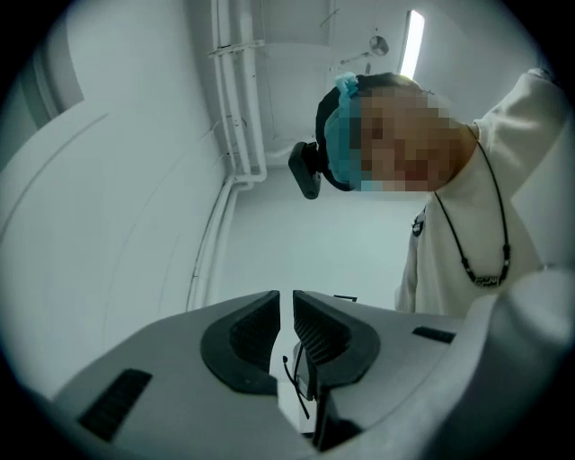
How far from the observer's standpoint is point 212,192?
1239 millimetres

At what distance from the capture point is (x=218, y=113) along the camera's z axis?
1.05m

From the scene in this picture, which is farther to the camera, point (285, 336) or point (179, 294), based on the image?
point (285, 336)

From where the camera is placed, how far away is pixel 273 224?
1516mm

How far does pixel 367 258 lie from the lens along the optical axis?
129.2 centimetres

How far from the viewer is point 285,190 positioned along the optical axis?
1.85 m

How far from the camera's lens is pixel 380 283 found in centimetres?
113.1

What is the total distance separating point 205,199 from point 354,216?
5.466 feet

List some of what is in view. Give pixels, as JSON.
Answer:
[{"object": "glasses", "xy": [304, 373]}]

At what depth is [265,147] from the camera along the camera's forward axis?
204.0 centimetres

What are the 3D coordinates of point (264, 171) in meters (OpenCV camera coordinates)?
(-0.292, -0.678, 1.558)

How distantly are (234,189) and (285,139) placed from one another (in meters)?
1.16

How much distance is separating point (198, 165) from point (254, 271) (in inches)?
41.55

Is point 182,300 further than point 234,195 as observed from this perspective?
No

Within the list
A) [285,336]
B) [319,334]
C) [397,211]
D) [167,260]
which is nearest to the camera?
[319,334]

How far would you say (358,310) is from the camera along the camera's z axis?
0.222 feet

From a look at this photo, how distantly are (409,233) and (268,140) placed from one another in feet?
8.16

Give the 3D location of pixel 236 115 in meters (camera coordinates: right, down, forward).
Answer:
(-0.495, -1.065, 1.029)
